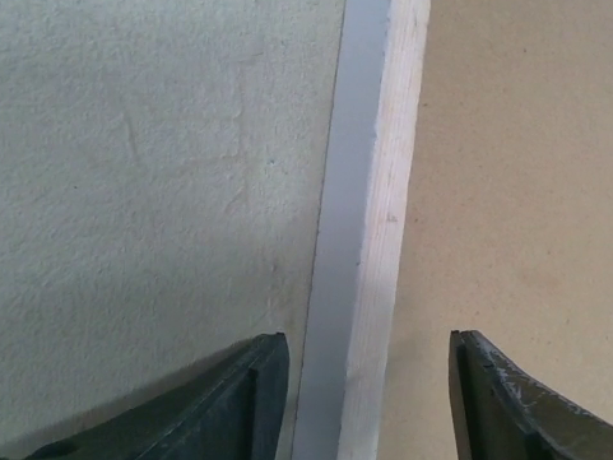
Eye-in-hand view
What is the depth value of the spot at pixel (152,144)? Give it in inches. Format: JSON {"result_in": 5.3}
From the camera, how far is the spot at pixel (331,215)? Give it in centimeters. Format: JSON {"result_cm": 16.2}
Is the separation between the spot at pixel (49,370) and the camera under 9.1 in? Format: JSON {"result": true}
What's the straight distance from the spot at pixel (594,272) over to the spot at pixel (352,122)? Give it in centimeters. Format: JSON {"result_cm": 16.5}
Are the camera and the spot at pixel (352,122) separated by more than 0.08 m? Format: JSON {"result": true}
